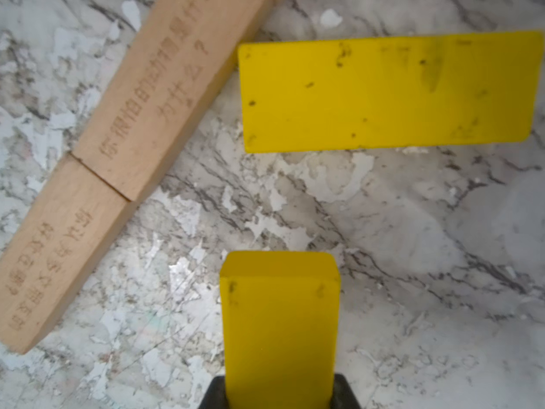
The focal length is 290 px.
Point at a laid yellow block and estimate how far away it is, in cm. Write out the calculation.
Position in the image: (388, 91)
Edges: (242, 98), (537, 86)
Size in pixels = √((537 − 242)² + (98 − 86)²) = 295 px
Physical size ≈ 9.1 cm
Distance from the camera = focal length × physical size / size in pixels = 290 × 9.1 / 295 = 8.9 cm
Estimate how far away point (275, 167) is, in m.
0.110
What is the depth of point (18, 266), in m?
0.105
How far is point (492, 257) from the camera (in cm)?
11.8
